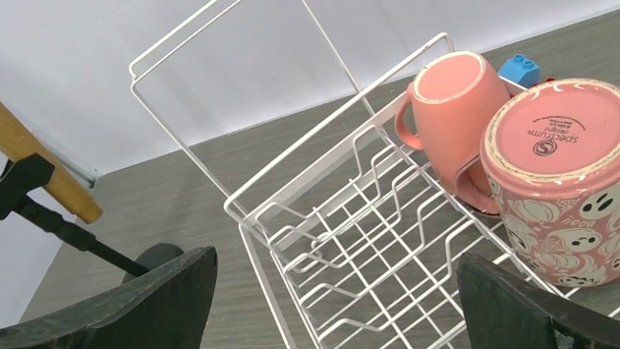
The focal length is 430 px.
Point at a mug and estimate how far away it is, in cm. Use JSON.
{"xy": [457, 91], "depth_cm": 30.6}
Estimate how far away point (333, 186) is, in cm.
53.5
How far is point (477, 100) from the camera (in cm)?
30.6
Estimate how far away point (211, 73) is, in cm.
66.0
